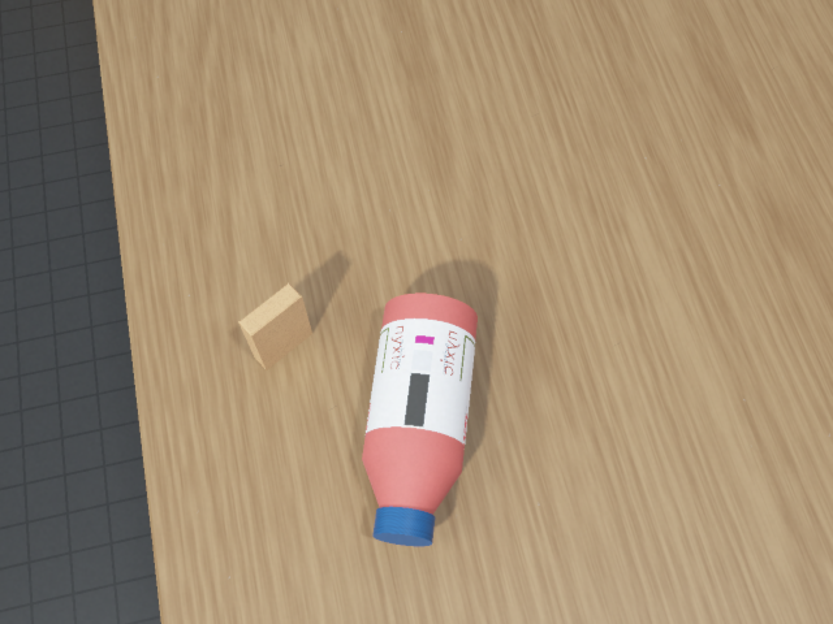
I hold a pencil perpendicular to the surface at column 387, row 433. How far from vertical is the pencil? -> 31 degrees
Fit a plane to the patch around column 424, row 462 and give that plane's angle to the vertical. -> 58 degrees
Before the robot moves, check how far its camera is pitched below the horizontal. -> 65 degrees
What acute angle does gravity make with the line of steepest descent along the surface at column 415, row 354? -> 81 degrees
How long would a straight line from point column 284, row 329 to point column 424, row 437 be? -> 10.4 cm
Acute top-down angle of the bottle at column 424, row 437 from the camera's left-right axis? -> 83 degrees
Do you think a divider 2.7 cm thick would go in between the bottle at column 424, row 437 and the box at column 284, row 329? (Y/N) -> Y
